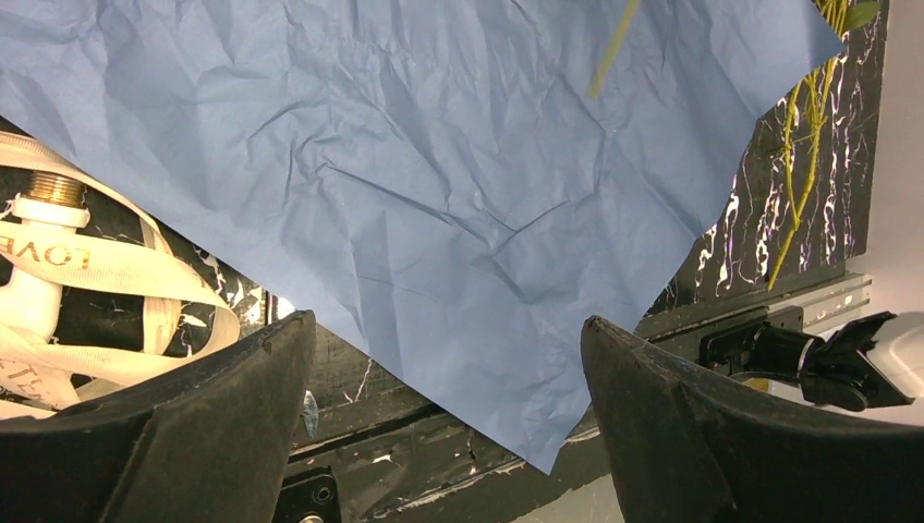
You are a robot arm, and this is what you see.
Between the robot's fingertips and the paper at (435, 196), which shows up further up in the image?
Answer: the paper at (435, 196)
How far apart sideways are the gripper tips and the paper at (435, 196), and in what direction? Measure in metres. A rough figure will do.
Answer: left: 0.01
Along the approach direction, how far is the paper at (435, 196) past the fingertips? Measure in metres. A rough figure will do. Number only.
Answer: 0.17
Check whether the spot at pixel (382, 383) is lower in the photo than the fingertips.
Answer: yes
